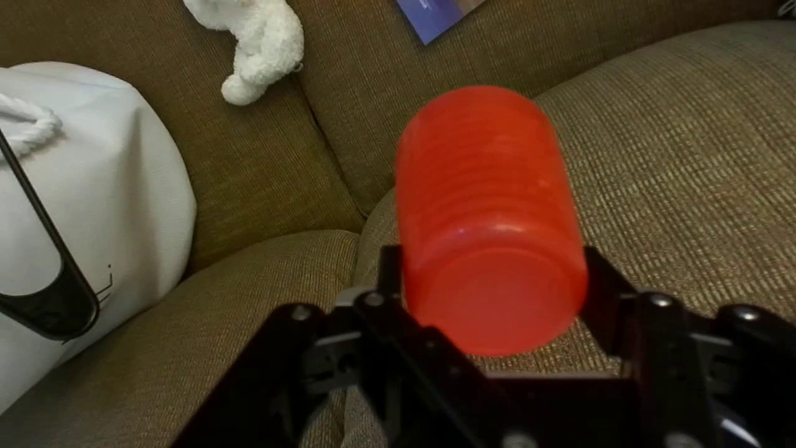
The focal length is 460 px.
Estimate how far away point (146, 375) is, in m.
0.450
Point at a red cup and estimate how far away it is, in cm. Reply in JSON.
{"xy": [495, 275], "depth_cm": 13.8}
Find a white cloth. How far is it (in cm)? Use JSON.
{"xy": [106, 173], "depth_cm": 47.8}
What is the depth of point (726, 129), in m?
0.301
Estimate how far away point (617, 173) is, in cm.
31.9
